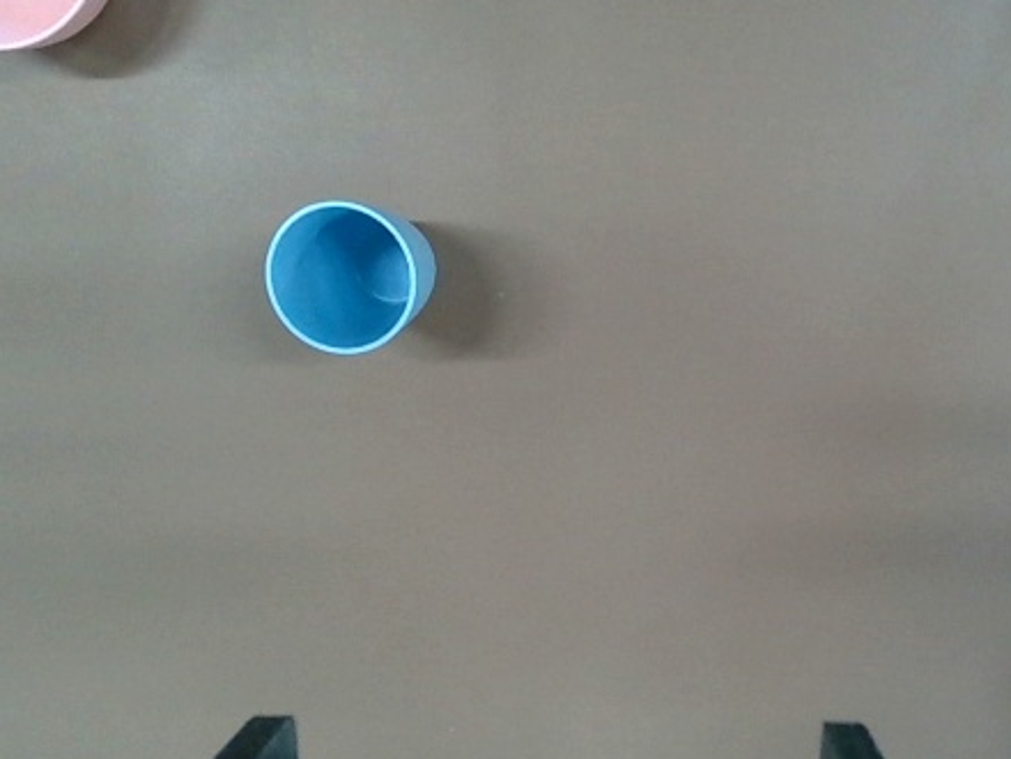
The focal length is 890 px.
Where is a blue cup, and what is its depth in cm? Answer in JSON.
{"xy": [352, 267], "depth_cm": 55.0}
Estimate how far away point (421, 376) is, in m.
0.58
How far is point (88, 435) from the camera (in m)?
0.59
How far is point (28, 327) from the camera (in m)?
0.58
